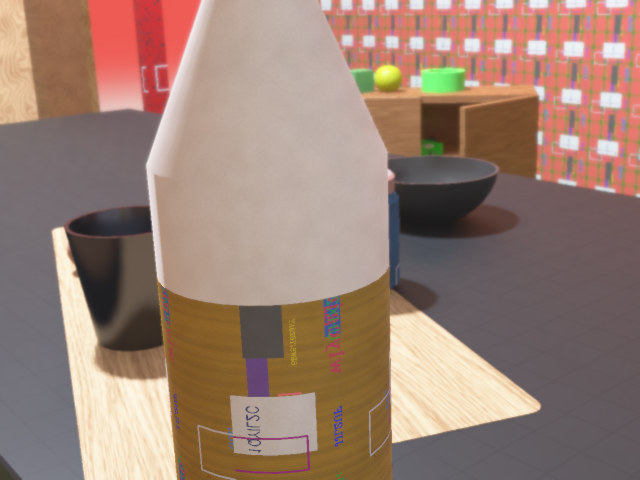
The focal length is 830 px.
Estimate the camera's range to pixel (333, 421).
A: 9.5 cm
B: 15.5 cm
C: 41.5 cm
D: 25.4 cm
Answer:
D
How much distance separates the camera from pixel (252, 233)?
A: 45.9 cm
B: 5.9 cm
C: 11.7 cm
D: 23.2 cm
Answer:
D
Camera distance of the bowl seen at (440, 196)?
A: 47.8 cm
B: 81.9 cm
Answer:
B
